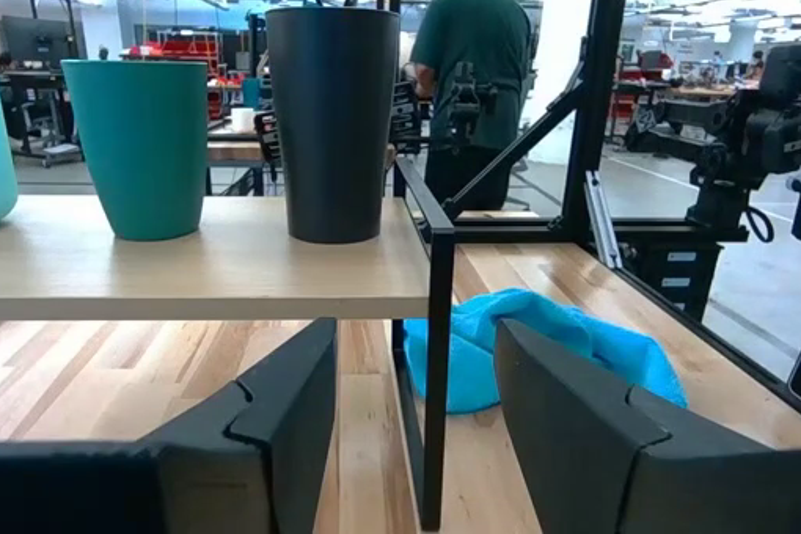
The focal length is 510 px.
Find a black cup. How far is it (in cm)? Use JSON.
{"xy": [332, 44], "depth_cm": 25.8}
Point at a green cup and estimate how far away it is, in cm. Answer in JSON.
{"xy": [140, 101], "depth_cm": 26.7}
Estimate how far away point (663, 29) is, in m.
4.611
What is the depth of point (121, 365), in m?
0.422
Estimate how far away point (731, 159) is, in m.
0.755
